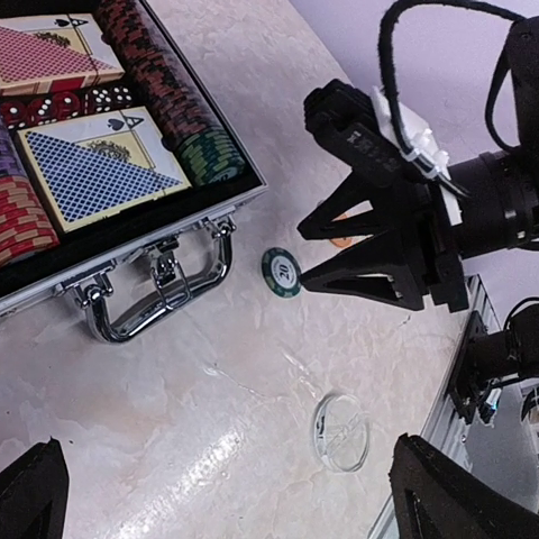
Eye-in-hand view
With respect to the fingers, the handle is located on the left.
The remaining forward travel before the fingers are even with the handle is 5.2 inches.
